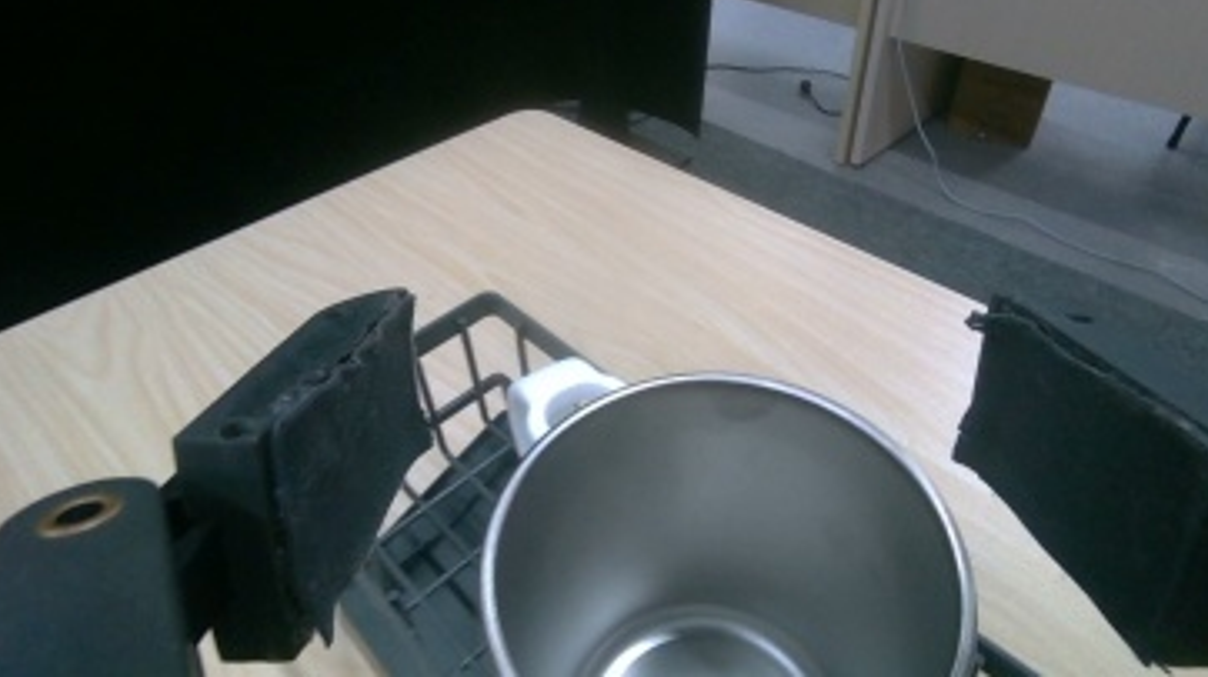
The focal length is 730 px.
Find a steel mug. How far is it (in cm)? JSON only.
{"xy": [729, 535], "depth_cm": 18.1}
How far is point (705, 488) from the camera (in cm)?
17.7
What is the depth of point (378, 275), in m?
0.439
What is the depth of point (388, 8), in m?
0.998
